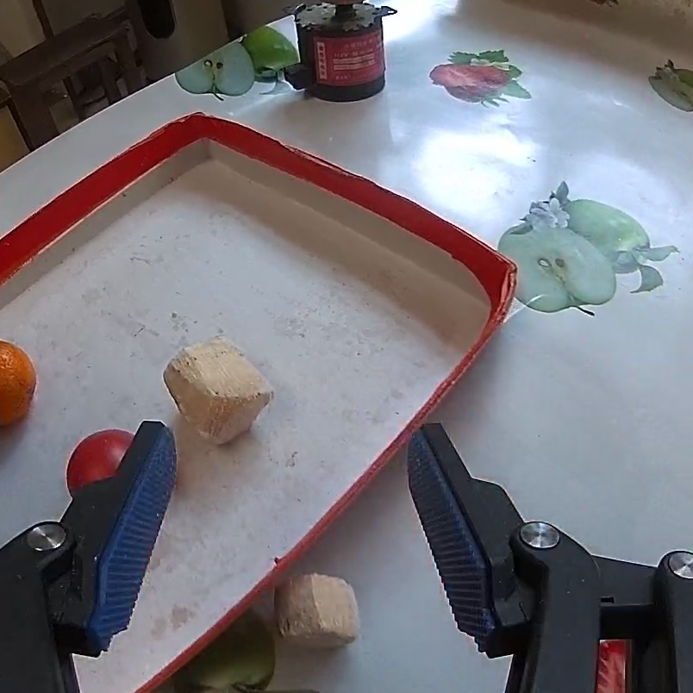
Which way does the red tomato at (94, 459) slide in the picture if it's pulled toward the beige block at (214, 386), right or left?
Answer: Right
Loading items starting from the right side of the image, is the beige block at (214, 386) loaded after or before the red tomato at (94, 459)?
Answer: Before
